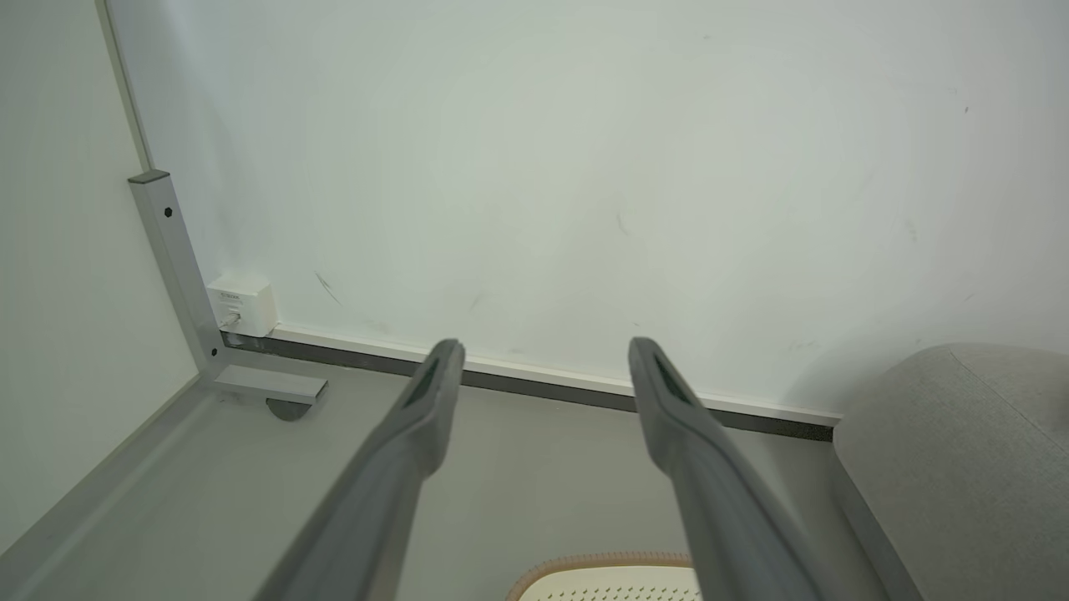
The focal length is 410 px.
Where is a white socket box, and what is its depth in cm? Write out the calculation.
Location: (243, 307)
Edge pixels: (241, 276), (241, 334)
Span in the image = 334 − 276 = 58 px
Real span ≈ 9.6 cm
Depth = focal length × real span / span in the image = 410 × 9.6 / 58 = 67.9 cm
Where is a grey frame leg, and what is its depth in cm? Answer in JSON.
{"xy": [179, 267], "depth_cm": 49.8}
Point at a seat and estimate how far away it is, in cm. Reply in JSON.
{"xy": [960, 467], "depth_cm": 42.8}
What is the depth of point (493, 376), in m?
0.734
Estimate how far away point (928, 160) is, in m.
0.513
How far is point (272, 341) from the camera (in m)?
0.705
